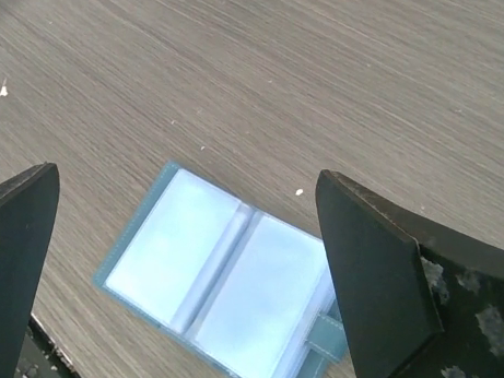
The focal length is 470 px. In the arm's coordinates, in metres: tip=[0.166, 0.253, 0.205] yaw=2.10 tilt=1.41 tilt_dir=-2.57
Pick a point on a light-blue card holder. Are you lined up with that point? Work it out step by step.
Light-blue card holder: at (217, 271)
Spot straight below the gripper: (244, 290)
Error right in the picture ≈ -0.018 m
Error up in the picture ≈ 0.013 m
Picture right, in the arm's axes = (cos(yaw), sin(yaw)) = (cos(2.10), sin(2.10)) = (-0.505, 0.863)
Picture up, in the arm's axes = (-sin(yaw), cos(yaw)) = (-0.863, -0.505)
Move = error right · picture right + error up · picture up = -0.018 · (-0.505, 0.863) + 0.013 · (-0.863, -0.505) = (-0.002, -0.022) m
New position = tip + move = (0.166, 0.253) + (-0.002, -0.022) = (0.164, 0.231) m
Length of the move = √((-0.002)² + (-0.022)²) = 0.022 m
Lined up (within 0.02 m)? 0.022 ≥ 0.02, so no
